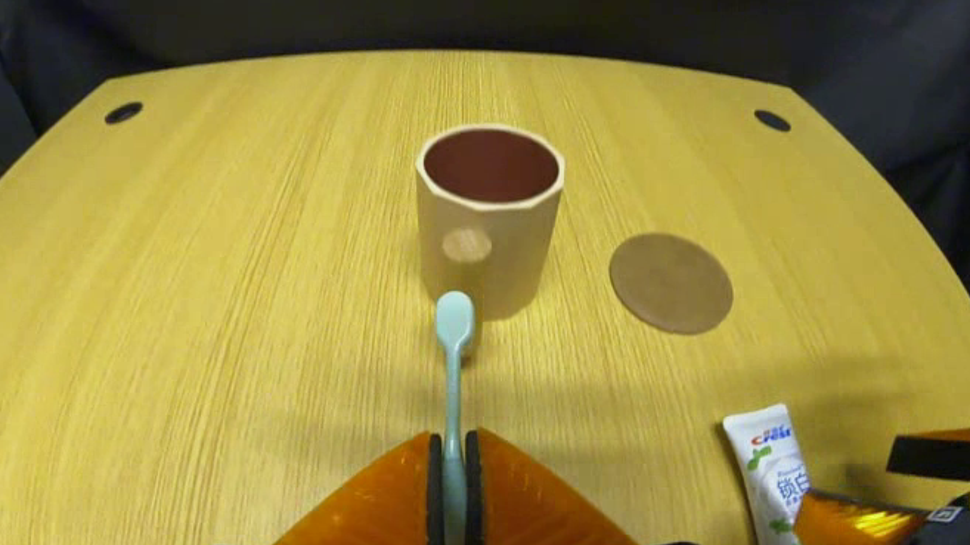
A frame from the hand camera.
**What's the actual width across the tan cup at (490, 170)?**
Around 5.7 cm, I'd say.

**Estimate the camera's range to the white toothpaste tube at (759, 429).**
It's 17.3 cm away.

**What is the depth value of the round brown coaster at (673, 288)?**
Approximately 25.5 cm.

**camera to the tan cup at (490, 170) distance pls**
Around 23.1 cm.

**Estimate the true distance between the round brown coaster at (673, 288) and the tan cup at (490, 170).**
13.3 cm or so.

